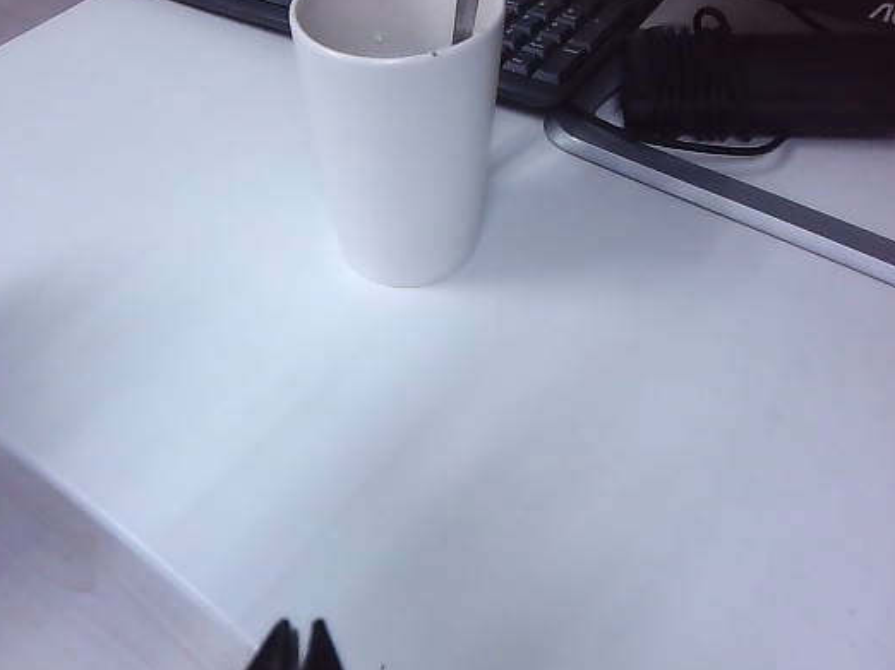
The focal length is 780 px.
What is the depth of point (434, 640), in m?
0.263
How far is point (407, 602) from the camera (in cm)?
27.2
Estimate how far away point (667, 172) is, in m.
0.403
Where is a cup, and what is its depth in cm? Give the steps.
Position in the image: (396, 96)
Edge pixels: (311, 119), (491, 119)
Span in the image = 491 − 311 = 180 px
True span ≈ 7.3 cm
Depth = focal length × true span / span in the image = 780 × 7.3 / 180 = 31.6 cm
